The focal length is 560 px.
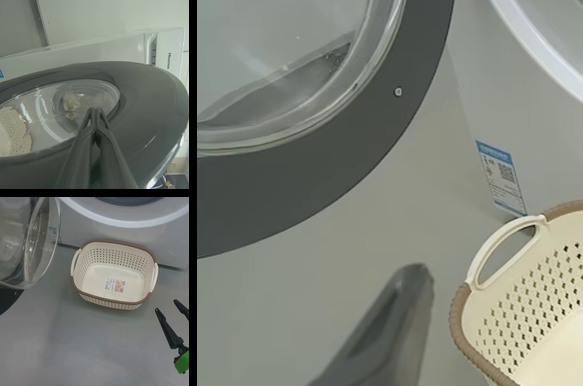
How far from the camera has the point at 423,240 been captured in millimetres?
779

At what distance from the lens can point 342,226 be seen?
2.880 feet

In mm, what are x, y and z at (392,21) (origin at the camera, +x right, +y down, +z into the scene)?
(3, -143, 484)

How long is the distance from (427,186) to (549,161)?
1.060 feet

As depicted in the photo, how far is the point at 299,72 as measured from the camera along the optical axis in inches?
18.77

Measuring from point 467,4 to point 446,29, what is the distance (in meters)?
0.069

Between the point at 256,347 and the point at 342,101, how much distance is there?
1.250 ft

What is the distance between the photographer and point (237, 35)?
0.453 m

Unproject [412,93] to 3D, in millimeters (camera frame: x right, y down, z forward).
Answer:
(20, -90, 519)

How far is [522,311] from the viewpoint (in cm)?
53.9

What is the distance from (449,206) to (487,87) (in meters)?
0.258

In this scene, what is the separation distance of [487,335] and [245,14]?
32.7 centimetres

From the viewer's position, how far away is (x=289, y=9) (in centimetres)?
45.9

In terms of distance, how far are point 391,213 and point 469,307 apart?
0.385 m

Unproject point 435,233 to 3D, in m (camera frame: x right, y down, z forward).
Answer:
(0.061, 0.057, 0.784)

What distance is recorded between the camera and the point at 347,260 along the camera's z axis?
0.808 meters

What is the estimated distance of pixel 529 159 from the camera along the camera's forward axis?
0.615 m

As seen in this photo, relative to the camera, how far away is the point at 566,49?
0.491m
